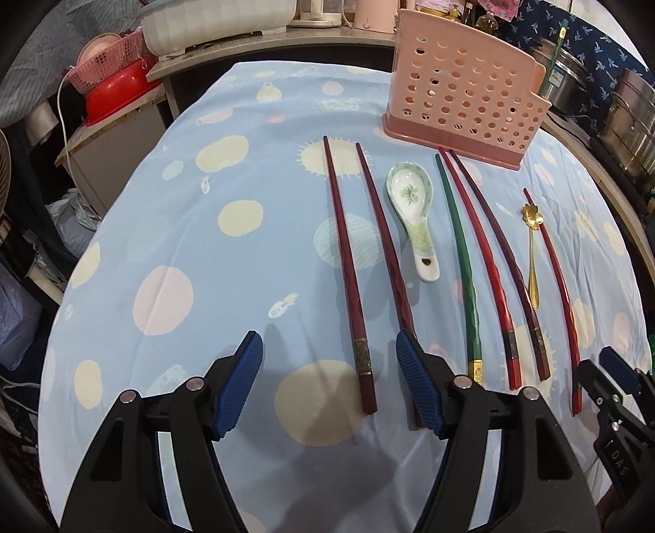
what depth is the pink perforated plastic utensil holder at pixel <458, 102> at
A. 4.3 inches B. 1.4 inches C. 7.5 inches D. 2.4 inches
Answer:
C
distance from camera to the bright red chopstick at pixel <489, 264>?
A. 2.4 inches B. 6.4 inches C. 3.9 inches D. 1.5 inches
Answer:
B
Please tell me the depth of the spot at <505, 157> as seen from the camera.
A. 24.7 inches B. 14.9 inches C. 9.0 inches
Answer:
C
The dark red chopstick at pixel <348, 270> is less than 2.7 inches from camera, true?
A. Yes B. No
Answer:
B
